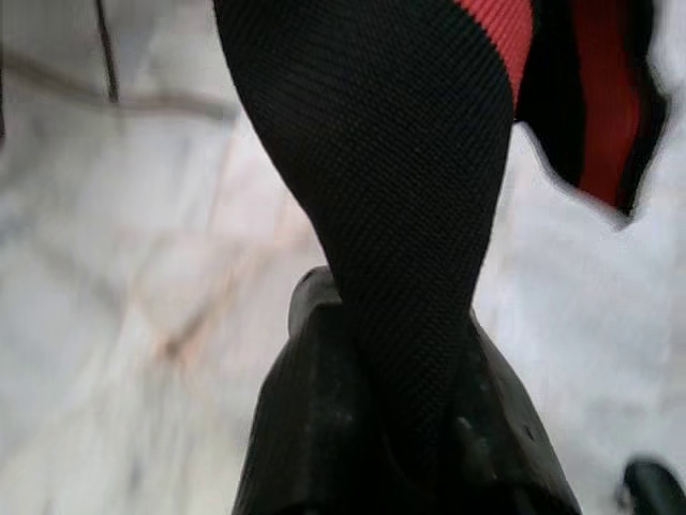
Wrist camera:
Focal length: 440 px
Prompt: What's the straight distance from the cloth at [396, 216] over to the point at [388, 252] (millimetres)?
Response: 5

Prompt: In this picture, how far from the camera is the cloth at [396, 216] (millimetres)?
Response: 55

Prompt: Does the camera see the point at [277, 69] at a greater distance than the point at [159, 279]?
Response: no

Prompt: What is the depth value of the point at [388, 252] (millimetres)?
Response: 56

